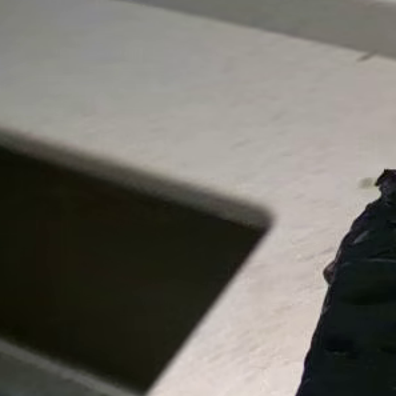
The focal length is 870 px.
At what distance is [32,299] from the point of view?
2.088 feet

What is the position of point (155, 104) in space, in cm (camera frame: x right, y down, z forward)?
(-2.4, -5.4, 53.9)

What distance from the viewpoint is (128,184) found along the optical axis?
0.509 metres

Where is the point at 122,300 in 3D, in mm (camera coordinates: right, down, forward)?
(-48, 68, 581)

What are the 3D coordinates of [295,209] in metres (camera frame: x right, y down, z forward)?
(0.051, 0.007, 0.455)

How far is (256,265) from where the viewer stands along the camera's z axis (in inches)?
16.85

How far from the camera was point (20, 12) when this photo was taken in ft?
2.073

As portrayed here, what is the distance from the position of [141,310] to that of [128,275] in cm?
2.9

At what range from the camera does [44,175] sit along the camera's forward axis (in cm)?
54.6

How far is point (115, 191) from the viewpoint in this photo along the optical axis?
518 millimetres

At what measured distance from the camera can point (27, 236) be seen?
595 mm

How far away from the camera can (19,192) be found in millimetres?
572

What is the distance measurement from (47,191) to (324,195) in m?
0.182

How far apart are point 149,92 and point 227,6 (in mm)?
92

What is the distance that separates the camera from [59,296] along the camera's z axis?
24.34 inches

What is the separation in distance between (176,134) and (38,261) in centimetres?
15.3
